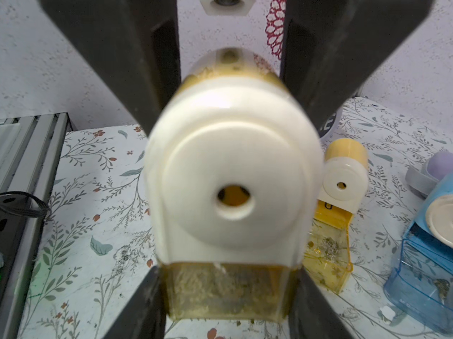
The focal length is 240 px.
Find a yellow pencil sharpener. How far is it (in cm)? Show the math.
Position in the image: (328, 266)
Opposite edges: (323, 285), (353, 140)
Size in pixels = sqrt((353 - 323)**2 + (285 - 140)**2) = 148 px
True size ~ 14.4 cm
Depth = focal length * true size / size in pixels = 240 * 14.4 / 148 = 23.4 cm
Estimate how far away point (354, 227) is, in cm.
28.4
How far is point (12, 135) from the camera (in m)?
0.38
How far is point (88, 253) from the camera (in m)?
0.23
